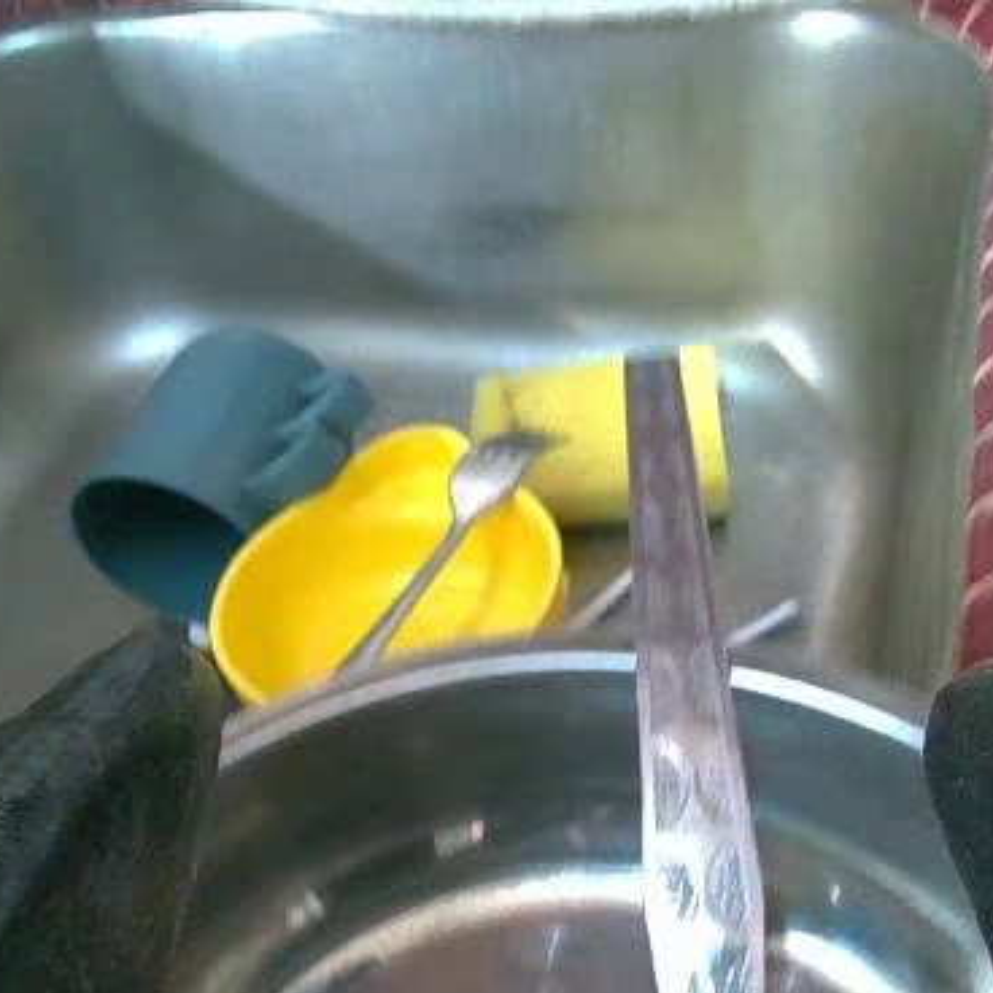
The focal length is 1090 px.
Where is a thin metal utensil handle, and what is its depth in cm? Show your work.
Position in the image: (681, 810)
Opposite edges: (643, 829), (750, 821)
Apparent size = sqrt((750 - 643)**2 + (829 - 821)**2) = 107 px
Real size ~ 1.2 cm
Depth = focal length * real size / apparent size = 1090 * 1.2 / 107 = 12.2 cm
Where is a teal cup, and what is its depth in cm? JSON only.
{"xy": [198, 487], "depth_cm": 35.0}
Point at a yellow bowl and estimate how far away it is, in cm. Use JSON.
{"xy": [384, 557], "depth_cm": 34.8}
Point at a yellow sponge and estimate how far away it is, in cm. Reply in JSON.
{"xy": [570, 403], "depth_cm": 40.3}
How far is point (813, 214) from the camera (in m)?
0.357
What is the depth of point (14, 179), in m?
0.437
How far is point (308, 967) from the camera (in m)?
0.148
